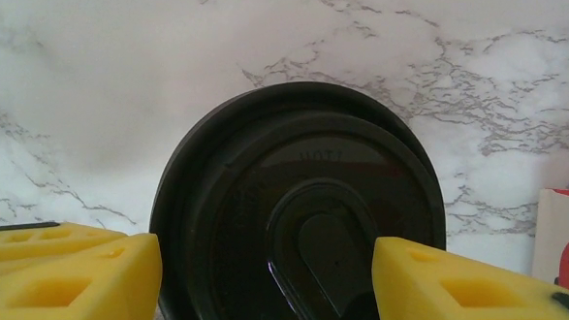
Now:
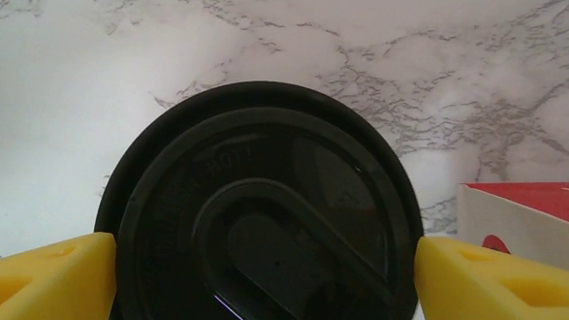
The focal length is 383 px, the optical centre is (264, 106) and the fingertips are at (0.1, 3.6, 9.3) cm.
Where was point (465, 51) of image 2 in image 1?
out of view
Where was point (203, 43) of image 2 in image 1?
[296, 21]
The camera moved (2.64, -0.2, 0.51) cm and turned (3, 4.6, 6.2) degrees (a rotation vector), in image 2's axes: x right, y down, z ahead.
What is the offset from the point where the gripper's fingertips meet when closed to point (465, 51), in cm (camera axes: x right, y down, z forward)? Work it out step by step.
Same point in image 1: out of view, so can't triangulate
Depth ≈ 16.0 cm
Right of the camera = (x - centre x) · depth / focal length = (465 - 264) · 16.0 / 383 = 8.4 cm
Down from the camera = (y - centre y) · depth / focal length = (51 - 106) · 16.0 / 383 = -2.3 cm
Offset = (right, down, depth) - fingertips = (8.4, -2.3, 16.0) - (0.1, 3.6, 9.3) = (8.3, -5.9, 6.7) cm
Between the fingers? no
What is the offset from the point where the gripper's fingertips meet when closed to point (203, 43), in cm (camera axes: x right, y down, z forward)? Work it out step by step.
Same point in image 1: (296, 21)
Lens distortion: small
With the camera's turn undone = (296, 21) rotated by (-3, -4.6, -6.2) degrees = (257, 41)
Shift in x = 257 - 203 = 54 px
Pixels from centre = 257 - 264 = -7 px
Depth = (focal length · move right - pixels from centre · move ahead) / shift = (383 · 2.64 - (-7) · 0.51) / 54 = (1011.12 - (-3.57)) / 54 = 1014.69 / 54 = 18.8 cm
Right of the camera = (x - centre x) · depth / focal length = (203 - 264) · 18.8 / 383 = -3.0 cm
Down from the camera = (y - centre y) · depth / focal length = (43 - 106) · 18.8 / 383 = -3.1 cm
Offset = (right, down, depth) - fingertips = (-3.0, -3.1, 18.8) - (0.1, 3.6, 9.3) = (-3.1, -6.7, 9.5) cm
Between the fingers? no
